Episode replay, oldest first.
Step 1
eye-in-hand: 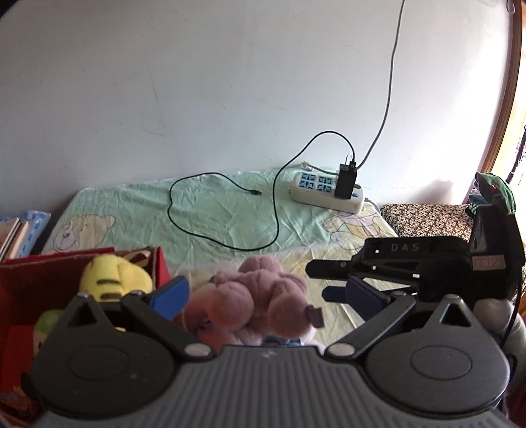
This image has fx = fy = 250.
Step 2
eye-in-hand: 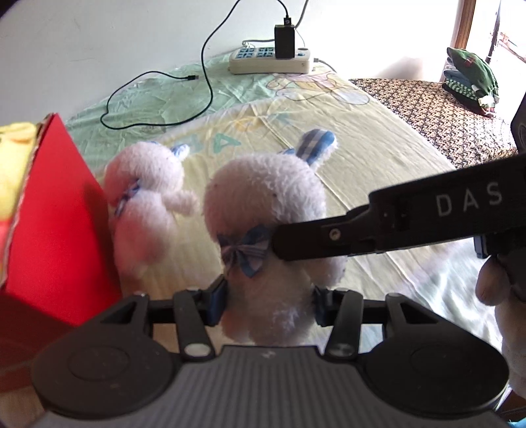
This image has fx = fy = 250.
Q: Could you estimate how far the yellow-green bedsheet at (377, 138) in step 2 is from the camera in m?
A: 0.285
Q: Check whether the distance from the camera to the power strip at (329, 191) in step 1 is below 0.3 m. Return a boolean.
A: false
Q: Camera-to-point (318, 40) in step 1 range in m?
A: 0.455
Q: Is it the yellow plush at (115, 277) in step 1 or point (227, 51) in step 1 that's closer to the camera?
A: yellow plush at (115, 277) in step 1
